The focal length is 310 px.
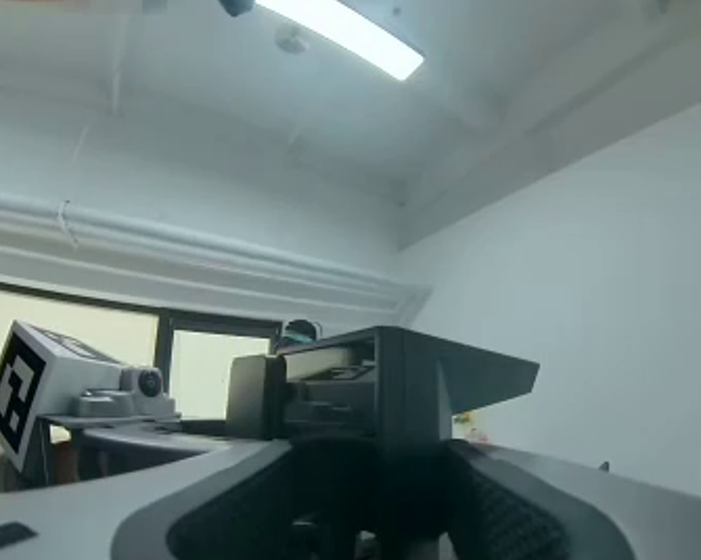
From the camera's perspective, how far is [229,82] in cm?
222.8

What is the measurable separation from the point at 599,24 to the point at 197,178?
3363 mm

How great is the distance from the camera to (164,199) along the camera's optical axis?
7.185ft

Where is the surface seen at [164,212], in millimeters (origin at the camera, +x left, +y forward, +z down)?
(1402, 2173, -510)

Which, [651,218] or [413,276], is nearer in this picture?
[651,218]

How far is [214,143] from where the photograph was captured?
249.2cm

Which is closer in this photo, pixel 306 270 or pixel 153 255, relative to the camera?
pixel 153 255

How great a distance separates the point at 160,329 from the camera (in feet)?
7.451

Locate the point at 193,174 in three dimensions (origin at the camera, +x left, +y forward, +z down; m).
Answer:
(1.269, 2.349, -0.850)

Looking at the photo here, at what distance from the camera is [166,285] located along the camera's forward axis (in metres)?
2.223

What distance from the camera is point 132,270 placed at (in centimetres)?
202.8

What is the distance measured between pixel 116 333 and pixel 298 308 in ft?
4.847

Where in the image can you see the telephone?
(386,379)

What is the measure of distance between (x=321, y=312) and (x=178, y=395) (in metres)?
1.365

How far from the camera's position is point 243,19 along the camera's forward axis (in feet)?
5.712

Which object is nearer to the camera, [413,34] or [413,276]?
[413,34]

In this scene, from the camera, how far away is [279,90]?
235.1cm

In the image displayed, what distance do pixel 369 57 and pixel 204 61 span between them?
142.5cm
